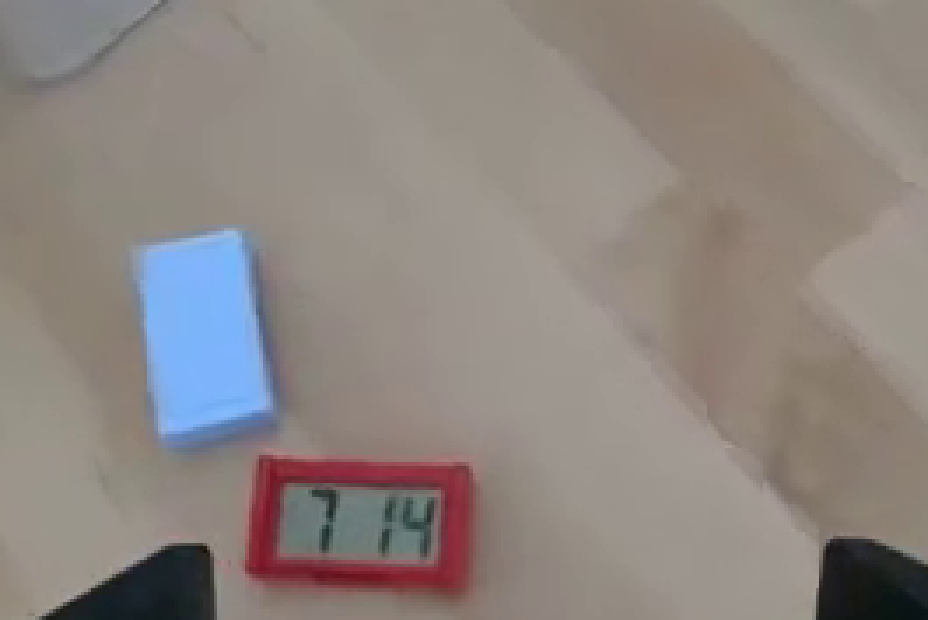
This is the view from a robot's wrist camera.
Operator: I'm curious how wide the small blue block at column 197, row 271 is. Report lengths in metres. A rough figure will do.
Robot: 0.04 m
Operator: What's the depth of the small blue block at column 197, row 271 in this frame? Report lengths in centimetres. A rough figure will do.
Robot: 35 cm
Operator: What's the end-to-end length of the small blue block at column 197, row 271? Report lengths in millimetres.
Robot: 64 mm
